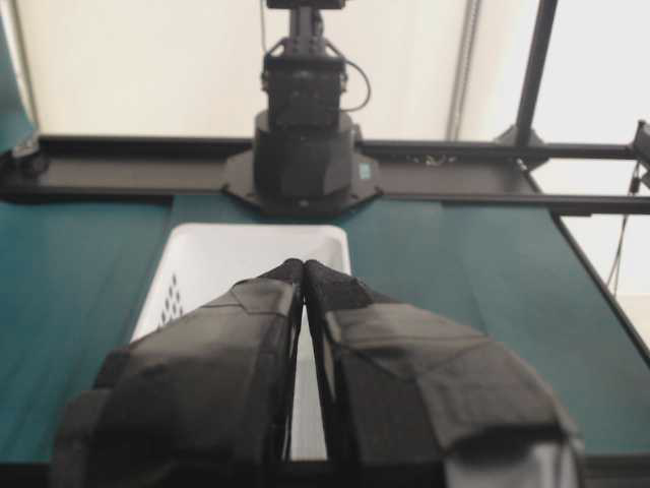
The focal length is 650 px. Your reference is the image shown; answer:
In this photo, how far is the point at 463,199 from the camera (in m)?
0.812

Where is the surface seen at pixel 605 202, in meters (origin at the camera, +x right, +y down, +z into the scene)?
(0.363, -0.046, 0.801)

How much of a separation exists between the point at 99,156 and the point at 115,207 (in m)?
0.174

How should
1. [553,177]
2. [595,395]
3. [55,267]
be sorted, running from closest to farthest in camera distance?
[595,395] < [55,267] < [553,177]

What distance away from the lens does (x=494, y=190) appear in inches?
32.83

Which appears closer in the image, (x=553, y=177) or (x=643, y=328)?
(x=643, y=328)

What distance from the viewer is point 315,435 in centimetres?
47.5

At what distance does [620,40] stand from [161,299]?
115.0 centimetres

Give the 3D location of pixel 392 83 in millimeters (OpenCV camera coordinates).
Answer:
(158, -312, 1293)

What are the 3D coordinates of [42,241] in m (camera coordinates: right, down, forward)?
(-0.300, 0.002, 0.713)

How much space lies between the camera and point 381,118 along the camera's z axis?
1327 mm

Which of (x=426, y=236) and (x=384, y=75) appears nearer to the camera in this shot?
(x=426, y=236)

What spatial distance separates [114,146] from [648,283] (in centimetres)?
113.4

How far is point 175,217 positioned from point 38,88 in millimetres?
774

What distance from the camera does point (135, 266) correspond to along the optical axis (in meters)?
0.669

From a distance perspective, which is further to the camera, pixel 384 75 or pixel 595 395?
pixel 384 75

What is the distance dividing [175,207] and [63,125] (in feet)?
2.441

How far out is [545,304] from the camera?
63.3 centimetres

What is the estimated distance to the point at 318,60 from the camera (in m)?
0.669

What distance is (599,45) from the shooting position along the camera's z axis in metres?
1.267

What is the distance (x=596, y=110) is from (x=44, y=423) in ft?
4.032

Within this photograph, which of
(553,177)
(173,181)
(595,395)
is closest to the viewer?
(595,395)

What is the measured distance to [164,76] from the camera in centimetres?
131.9
